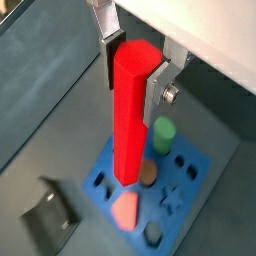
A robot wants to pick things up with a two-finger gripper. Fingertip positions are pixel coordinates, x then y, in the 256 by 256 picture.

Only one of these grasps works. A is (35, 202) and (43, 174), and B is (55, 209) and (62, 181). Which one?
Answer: B

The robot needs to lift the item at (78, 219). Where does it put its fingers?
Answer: [[49, 202], [75, 197]]

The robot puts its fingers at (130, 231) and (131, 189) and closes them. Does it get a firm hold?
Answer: Yes

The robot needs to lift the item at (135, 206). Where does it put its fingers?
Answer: [[123, 187], [130, 236]]

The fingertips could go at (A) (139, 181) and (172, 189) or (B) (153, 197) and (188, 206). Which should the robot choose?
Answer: B

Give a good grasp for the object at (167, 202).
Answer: [[167, 180], [175, 219]]

